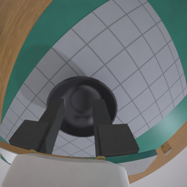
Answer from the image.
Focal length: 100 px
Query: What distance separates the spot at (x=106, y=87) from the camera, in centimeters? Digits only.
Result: 15.2
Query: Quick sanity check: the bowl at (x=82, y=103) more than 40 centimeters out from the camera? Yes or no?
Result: No
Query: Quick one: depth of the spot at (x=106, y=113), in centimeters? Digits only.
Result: 9.4
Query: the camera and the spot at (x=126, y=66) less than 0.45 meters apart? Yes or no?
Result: Yes
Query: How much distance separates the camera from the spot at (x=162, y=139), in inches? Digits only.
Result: 11.9
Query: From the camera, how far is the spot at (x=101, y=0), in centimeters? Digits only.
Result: 13.4
